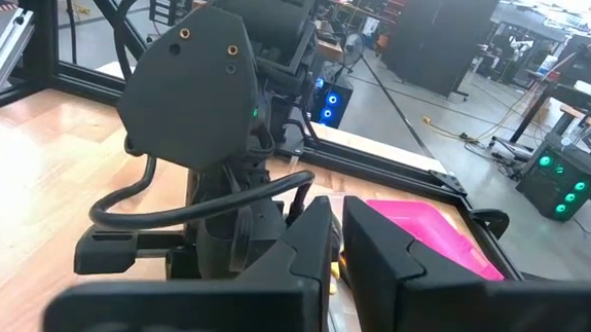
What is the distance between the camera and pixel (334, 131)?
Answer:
71.8 centimeters
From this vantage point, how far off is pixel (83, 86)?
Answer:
52.4 centimeters
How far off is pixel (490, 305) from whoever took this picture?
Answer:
3.6 centimeters
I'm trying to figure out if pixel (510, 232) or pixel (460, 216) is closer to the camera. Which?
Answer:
pixel (460, 216)
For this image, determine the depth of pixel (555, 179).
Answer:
279.9 centimeters
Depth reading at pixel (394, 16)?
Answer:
485.9 centimeters
